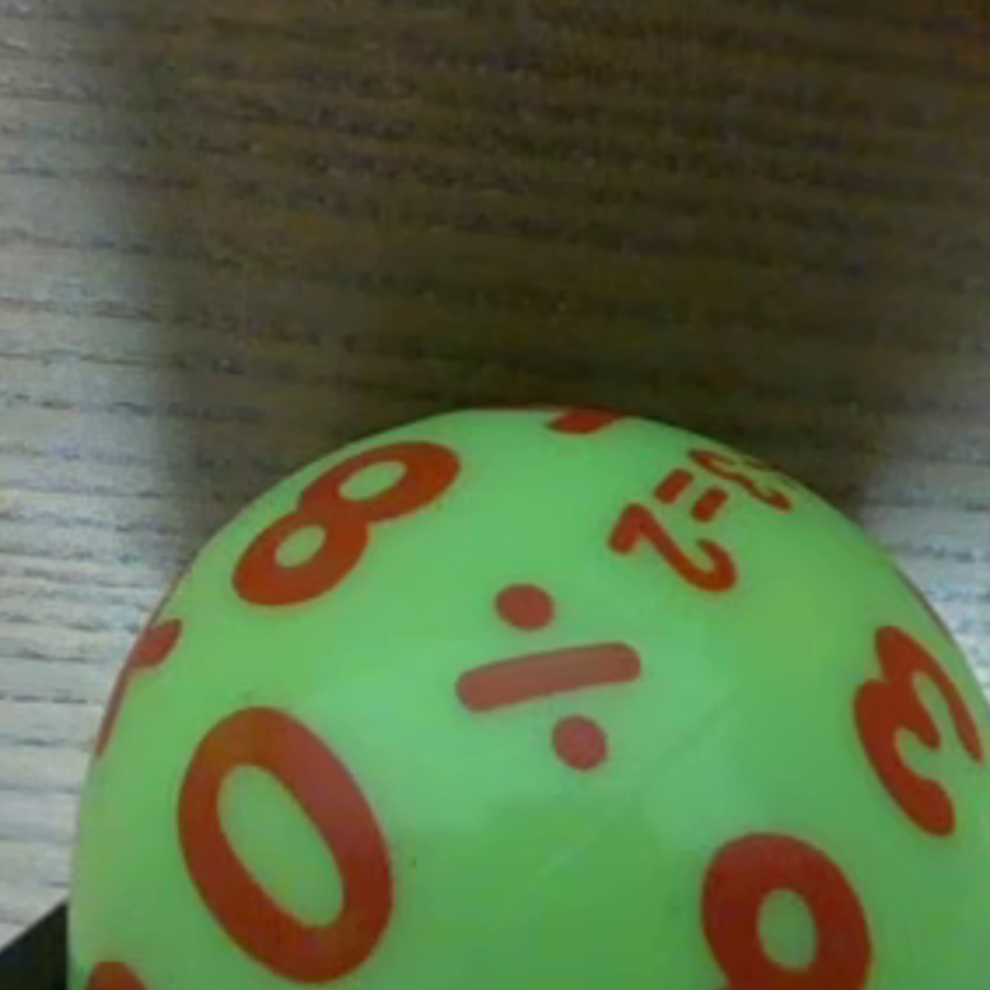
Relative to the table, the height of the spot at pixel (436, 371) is 0.0 cm.
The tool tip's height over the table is 2.1 cm.
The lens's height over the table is 9.2 cm.
